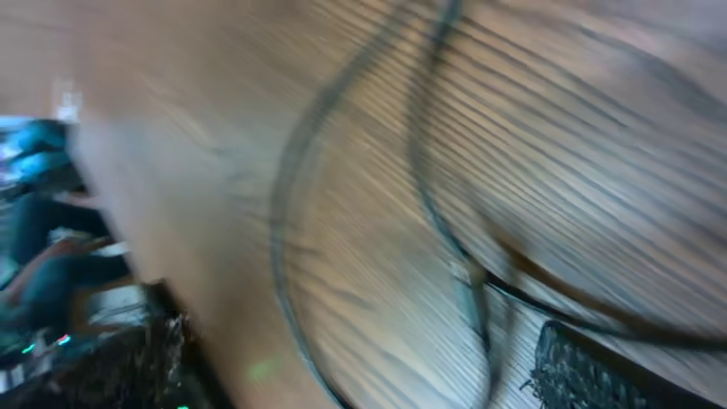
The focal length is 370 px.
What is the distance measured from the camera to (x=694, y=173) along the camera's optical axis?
11.1cm

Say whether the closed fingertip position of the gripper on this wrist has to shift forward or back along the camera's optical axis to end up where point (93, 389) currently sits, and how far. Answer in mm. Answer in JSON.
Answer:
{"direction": "back", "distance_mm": 29}

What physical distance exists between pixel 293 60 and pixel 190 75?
0.483 feet

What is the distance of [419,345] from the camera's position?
0.19m

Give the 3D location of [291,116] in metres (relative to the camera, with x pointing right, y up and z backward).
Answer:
(-0.044, 0.056, -0.238)

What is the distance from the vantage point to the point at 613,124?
12.4cm

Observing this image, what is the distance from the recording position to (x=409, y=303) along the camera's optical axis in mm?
189

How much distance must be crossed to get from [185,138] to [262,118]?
0.426 ft

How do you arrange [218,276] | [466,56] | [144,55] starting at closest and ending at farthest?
[466,56] < [218,276] < [144,55]

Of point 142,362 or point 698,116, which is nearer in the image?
point 142,362

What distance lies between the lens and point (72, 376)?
6.2 centimetres

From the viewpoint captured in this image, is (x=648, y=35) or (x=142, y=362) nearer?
(x=142, y=362)

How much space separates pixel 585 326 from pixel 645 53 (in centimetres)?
9.6

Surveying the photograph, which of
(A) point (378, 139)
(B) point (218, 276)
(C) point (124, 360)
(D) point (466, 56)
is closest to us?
(C) point (124, 360)

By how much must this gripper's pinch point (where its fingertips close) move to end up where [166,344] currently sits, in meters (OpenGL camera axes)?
(-0.048, 0.000, 0.004)

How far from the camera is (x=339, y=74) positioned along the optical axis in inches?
8.11

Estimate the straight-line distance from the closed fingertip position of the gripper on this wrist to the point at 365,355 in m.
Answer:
0.13

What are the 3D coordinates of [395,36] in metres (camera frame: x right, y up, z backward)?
(0.017, 0.080, -0.178)

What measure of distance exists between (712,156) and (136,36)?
491 mm

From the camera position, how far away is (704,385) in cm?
11.5

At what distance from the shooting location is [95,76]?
0.52 metres

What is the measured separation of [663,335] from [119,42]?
0.56 meters

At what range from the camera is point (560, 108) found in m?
0.13

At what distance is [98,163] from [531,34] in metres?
0.63

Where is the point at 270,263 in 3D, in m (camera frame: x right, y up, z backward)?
(-0.065, -0.044, -0.269)

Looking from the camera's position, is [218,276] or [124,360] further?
[218,276]

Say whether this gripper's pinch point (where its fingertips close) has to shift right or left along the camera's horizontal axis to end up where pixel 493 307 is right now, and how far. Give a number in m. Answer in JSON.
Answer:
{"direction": "right", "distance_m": 0.058}
